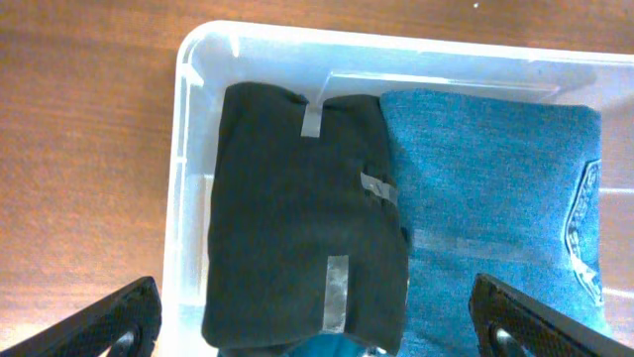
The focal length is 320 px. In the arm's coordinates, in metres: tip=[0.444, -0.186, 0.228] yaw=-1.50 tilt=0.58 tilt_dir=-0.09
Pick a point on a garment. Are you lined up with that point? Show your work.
Garment: at (298, 214)
Going straight down, the gripper lands at: (300, 256)
Offset right in the image ≈ -0.001 m
Offset up in the image ≈ 0.024 m
Image right, in the arm's axes = (cos(yaw), sin(yaw)) = (cos(-1.50), sin(-1.50)) = (0.071, -0.997)
Image up, in the arm's axes = (-sin(yaw), cos(yaw)) = (0.997, 0.071)
Move = offset right × image right + offset up × image up = -0.001 × (0.071, -0.997) + 0.024 × (0.997, 0.071) = (0.024, 0.003) m
Target = tip + move = (0.444, -0.186) + (0.024, 0.003) = (0.468, -0.183) m
Length of the move = √(0.024² + 0.003²) = 0.024 m
Lined up (within 0.02 m)? 0.024 ≥ 0.02, so no
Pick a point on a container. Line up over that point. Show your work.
Container: at (327, 63)
Going straight down, the gripper lands at: (300, 256)
Offset right in the image ≈ 0.019 m
Offset up in the image ≈ 0.133 m
Image right, in the arm's axes = (cos(yaw), sin(yaw)) = (cos(-1.50), sin(-1.50)) = (0.071, -0.997)
Image up, in the arm's axes = (-sin(yaw), cos(yaw)) = (0.997, 0.071)
Move = offset right × image right + offset up × image up = 0.019 × (0.071, -0.997) + 0.133 × (0.997, 0.071) = (0.134, -0.009) m
Target = tip + move = (0.444, -0.186) + (0.134, -0.009) = (0.578, -0.195) m
Length of the move = √(0.134² + (-0.009)²) = 0.134 m
Lined up already (within 0.02 m)? 0.134 ≥ 0.02, so no
